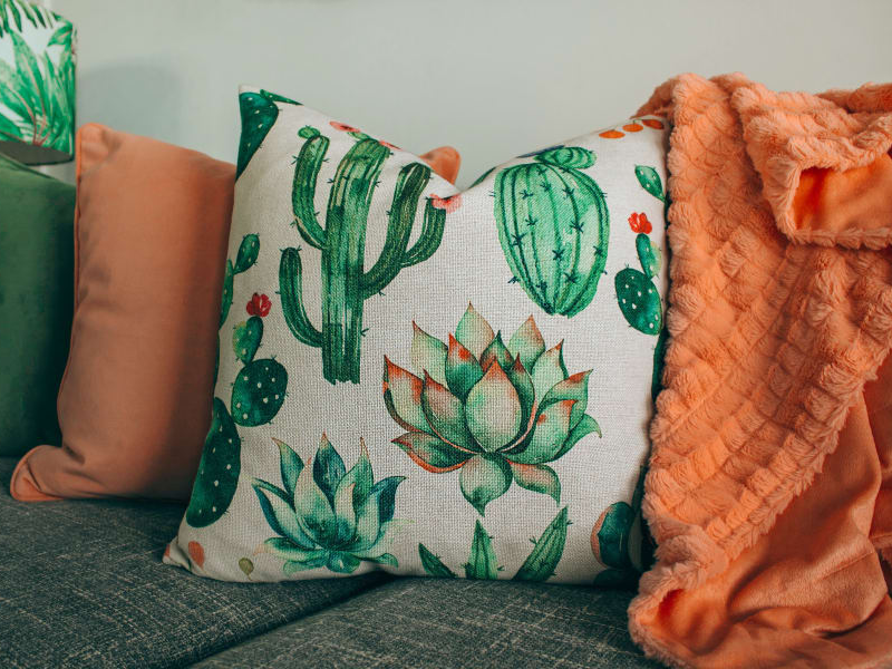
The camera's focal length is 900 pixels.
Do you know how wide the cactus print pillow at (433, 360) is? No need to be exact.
52 cm
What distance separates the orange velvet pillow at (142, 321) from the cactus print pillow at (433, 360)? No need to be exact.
35 cm
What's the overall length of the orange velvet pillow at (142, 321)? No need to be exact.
37 cm
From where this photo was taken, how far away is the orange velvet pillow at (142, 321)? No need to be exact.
94 cm
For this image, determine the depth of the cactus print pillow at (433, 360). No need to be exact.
75 cm
